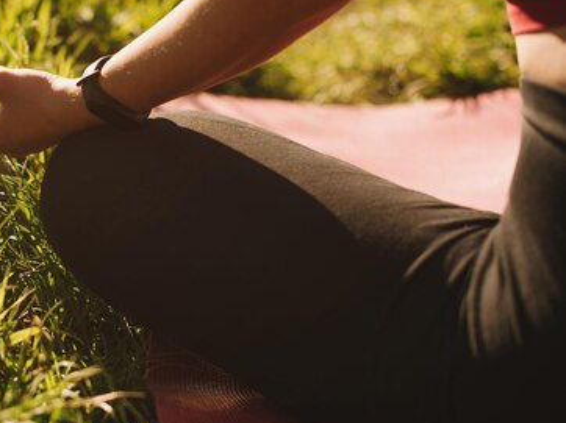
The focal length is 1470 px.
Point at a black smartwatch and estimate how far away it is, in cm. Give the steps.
Pixel: (107, 100)
Opposite edges: (83, 72), (133, 128)
Span in pixels = sqrt((133 - 83)^2 + (128 - 72)^2) = 75 px
Real span ≈ 5.8 cm
Distance = focal length * real span / span in pixels = 1470 * 5.8 / 75 = 113.7 cm
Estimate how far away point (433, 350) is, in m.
1.008
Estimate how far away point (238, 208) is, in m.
1.074
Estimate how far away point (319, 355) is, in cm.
104.7
